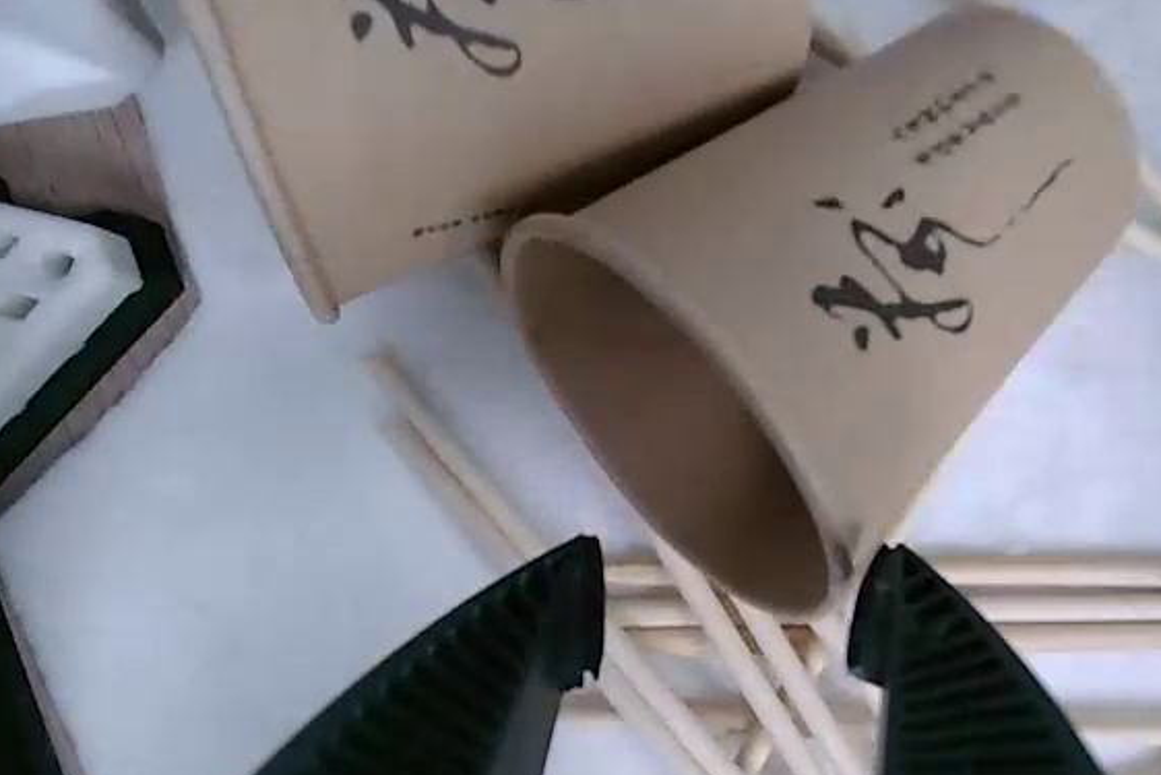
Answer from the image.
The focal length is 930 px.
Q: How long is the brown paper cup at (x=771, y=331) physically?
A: about 104 mm
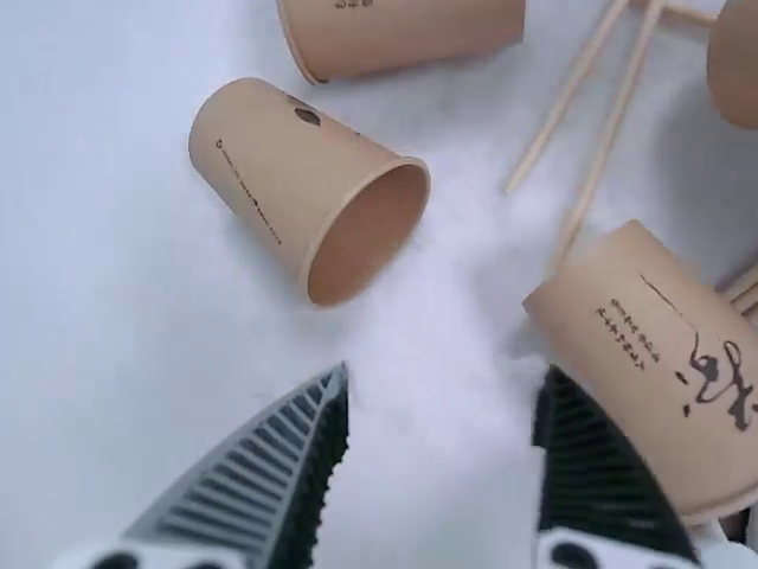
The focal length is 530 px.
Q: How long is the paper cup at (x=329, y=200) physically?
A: about 103 mm
